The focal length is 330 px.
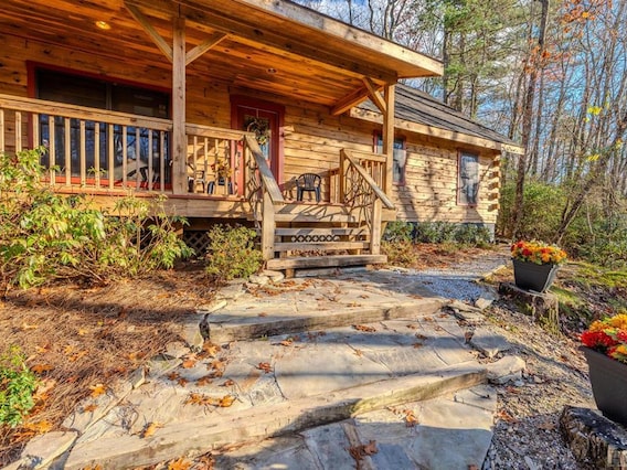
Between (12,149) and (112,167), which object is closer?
(112,167)

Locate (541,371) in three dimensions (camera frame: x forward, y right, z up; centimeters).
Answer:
(260, 185, -110)

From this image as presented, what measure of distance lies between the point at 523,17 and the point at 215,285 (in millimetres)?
14704

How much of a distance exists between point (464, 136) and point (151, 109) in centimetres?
692

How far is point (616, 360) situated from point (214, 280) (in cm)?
341

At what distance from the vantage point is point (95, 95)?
529cm

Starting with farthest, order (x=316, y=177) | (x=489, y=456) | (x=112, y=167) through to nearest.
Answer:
(x=316, y=177) > (x=112, y=167) > (x=489, y=456)

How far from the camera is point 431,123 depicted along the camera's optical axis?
313 inches

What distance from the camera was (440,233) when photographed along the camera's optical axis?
8.51 meters

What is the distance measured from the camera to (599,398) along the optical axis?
5.97ft

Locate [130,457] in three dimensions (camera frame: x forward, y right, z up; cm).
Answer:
(151, -81, -99)

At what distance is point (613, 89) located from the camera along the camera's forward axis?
446 inches

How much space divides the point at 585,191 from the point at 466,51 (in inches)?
326

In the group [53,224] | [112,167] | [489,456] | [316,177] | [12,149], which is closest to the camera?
[489,456]

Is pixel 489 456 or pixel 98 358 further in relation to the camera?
pixel 98 358

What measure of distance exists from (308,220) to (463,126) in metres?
6.72

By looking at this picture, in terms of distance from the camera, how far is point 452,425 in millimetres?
1868

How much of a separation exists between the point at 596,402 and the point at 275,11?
15.4 ft

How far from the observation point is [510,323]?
3340 mm

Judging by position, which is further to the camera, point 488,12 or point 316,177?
point 488,12

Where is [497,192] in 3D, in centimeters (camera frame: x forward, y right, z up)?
(964, 551, 127)

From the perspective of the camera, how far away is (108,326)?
2.63 metres

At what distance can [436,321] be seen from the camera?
10.4ft
